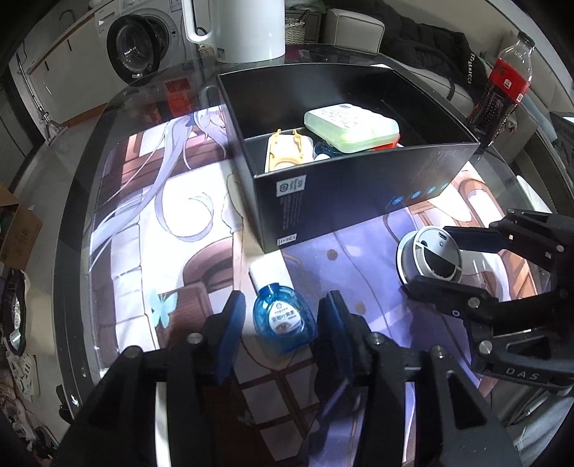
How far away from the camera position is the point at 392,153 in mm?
92

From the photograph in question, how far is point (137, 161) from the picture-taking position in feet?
0.600

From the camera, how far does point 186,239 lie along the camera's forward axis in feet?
0.482

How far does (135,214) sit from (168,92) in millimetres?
257

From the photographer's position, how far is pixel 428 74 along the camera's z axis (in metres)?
0.612

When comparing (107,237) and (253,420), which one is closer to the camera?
(253,420)

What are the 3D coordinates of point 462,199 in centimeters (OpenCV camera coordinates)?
(18.6, -4.1, 17.5)

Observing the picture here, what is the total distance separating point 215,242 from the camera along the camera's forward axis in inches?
5.78

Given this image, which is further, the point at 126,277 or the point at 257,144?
the point at 257,144

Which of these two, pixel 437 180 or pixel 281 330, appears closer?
pixel 281 330

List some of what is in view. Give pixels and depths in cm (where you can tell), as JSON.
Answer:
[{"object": "green case", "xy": [352, 125], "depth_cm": 13.4}, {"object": "small blue bottle", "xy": [282, 321], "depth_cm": 10.9}, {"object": "white kettle", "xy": [236, 28]}, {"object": "black box", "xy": [358, 194], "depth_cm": 11.6}, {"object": "glass table", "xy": [83, 172]}, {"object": "cola bottle", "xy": [502, 86]}]

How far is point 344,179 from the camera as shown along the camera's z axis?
9.9 cm

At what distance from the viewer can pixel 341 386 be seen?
0.108 meters

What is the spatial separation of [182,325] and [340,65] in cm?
23.6

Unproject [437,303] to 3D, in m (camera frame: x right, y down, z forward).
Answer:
(0.091, 0.038, 0.105)

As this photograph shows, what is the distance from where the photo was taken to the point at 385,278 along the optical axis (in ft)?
0.454

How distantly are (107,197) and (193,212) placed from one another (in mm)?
109

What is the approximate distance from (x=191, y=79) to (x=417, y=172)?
1.259ft
